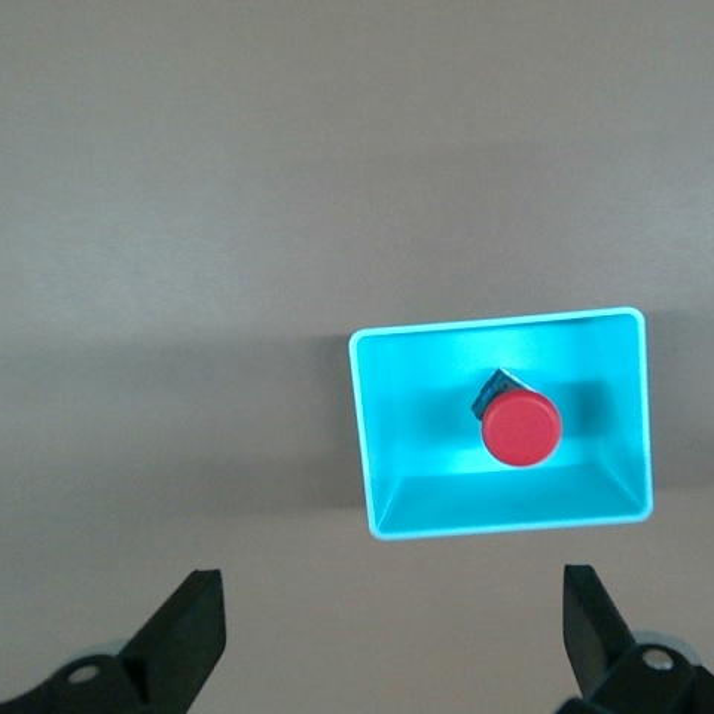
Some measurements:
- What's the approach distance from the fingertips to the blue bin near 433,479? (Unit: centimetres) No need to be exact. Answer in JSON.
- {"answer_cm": 20}
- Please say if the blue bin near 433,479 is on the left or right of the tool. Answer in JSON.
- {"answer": "right"}
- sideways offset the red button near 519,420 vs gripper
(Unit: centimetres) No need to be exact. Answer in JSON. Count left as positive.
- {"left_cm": -5}
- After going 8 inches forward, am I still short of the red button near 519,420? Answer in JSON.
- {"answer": false}
